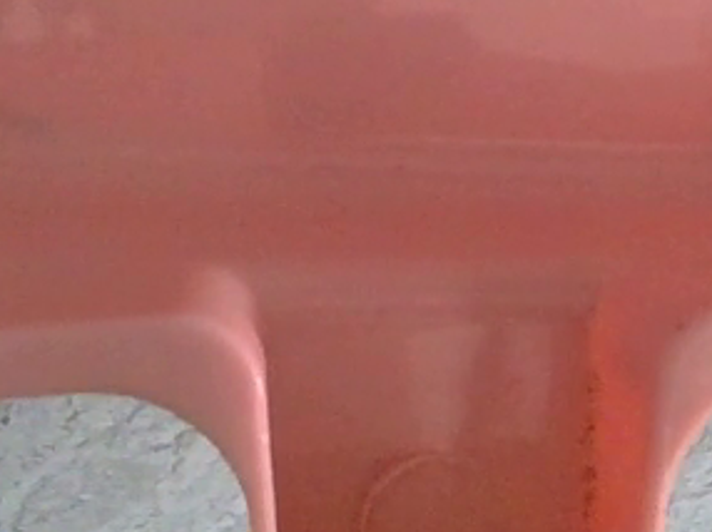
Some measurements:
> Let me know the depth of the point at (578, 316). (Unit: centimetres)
5.9 cm
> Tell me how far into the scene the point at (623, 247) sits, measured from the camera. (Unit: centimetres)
6.7 cm
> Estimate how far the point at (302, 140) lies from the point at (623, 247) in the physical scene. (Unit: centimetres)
3.4 cm
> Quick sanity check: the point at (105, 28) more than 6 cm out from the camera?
yes
